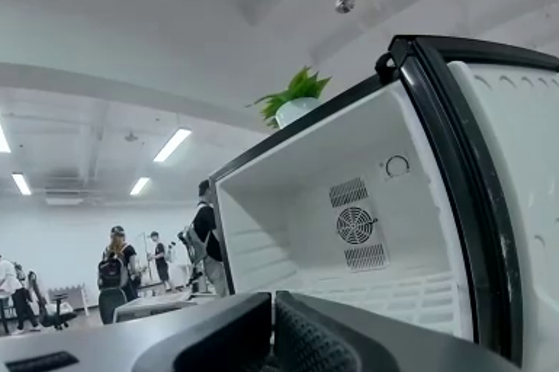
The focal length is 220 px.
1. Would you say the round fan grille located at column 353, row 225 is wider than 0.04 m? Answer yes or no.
Yes.
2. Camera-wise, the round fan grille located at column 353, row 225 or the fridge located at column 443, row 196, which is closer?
The fridge.
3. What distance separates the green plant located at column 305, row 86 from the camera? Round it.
0.41 m.
